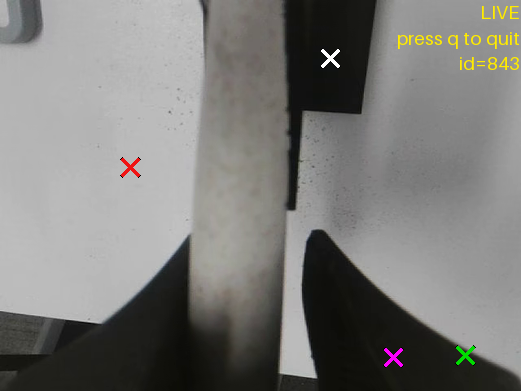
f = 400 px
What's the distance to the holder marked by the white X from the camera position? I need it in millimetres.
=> 187mm
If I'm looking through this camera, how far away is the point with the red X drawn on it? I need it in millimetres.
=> 228mm
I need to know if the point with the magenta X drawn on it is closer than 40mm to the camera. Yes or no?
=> no
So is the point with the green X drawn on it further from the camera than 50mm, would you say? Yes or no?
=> yes
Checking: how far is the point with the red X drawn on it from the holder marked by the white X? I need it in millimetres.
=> 124mm
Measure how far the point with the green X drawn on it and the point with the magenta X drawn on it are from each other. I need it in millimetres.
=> 12mm
